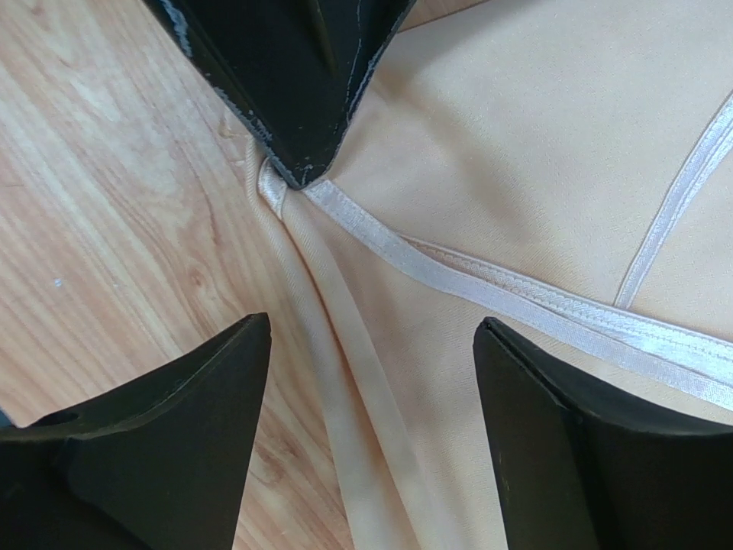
Input: Which is nearest the camera out of the spot at x=578, y=102 and the spot at x=135, y=515?
Output: spot at x=135, y=515
Input: Need depth of the spot at x=635, y=310 from the camera. Answer in cm. Just the number.
Output: 18.7
Input: Work out how far the spot at x=404, y=43 is from the camera's viewpoint. Answer in cm. Just the number.
Output: 15.7
Input: Could you check which is nearer to the camera, the spot at x=239, y=488 or the spot at x=195, y=231?
Output: spot at x=239, y=488
